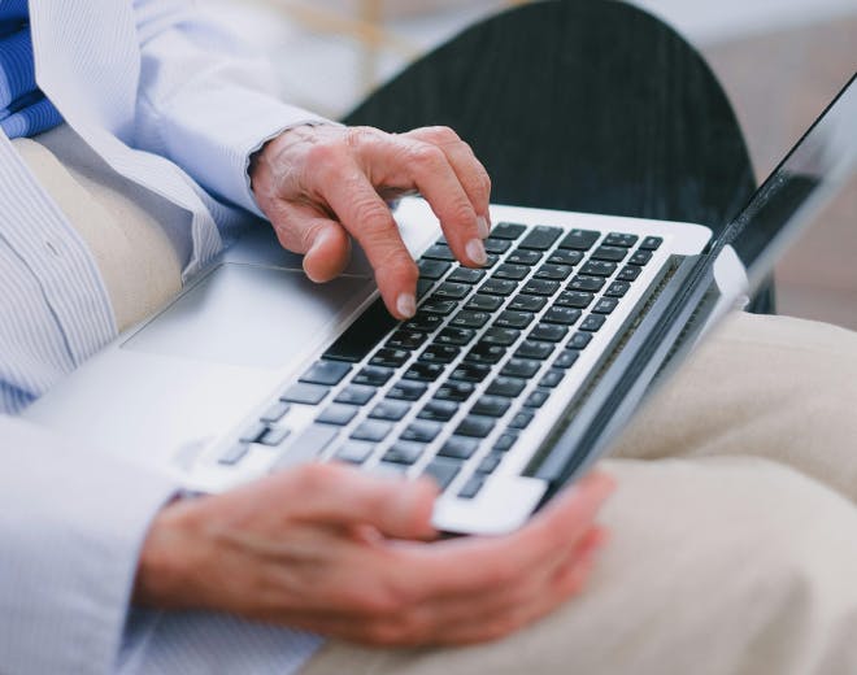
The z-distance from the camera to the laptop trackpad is 35.4 in.
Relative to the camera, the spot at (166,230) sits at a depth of 38.5 in.
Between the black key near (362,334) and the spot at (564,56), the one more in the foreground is the black key near (362,334).
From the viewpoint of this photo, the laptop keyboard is 33.2 in away.
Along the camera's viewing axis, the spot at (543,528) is 27.5 in out.
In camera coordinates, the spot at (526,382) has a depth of 32.2 in.
